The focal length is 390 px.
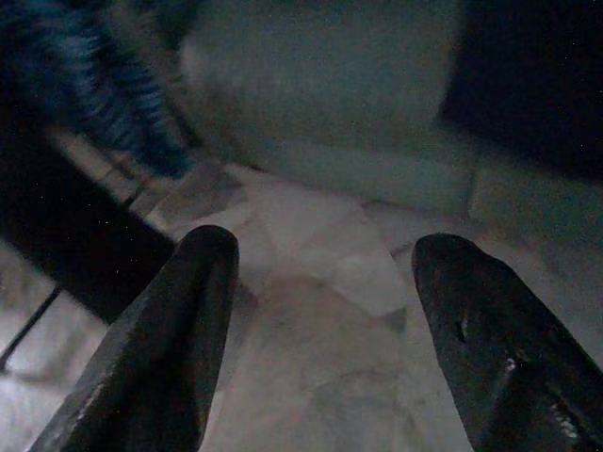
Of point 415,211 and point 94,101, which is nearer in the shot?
point 94,101

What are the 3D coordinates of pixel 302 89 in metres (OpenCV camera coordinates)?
(-0.004, -0.206, 0.579)

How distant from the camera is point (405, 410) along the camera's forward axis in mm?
640

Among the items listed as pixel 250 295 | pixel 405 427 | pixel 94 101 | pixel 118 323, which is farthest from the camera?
pixel 250 295

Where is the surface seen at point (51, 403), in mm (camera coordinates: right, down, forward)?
(-544, 381, 816)

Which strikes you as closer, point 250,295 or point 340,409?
point 340,409

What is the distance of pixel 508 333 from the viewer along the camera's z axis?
62mm

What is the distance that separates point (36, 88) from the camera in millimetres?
469

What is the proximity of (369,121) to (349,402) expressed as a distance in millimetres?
475

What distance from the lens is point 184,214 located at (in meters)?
1.004

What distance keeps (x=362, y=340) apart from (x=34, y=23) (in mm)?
672

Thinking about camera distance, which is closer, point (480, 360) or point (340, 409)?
point (480, 360)

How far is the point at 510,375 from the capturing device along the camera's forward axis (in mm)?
60

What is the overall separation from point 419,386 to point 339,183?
42.9cm

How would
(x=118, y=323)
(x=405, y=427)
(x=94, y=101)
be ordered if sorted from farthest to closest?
(x=405, y=427) → (x=94, y=101) → (x=118, y=323)

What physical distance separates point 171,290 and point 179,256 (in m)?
0.012

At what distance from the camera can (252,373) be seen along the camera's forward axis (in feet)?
2.433

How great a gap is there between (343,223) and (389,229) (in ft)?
0.341

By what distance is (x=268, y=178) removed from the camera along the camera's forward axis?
0.998 m

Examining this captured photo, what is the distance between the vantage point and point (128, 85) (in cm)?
48.0

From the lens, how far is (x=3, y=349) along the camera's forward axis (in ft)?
3.071

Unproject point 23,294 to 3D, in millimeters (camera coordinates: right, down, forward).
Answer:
(-766, 186, 1032)
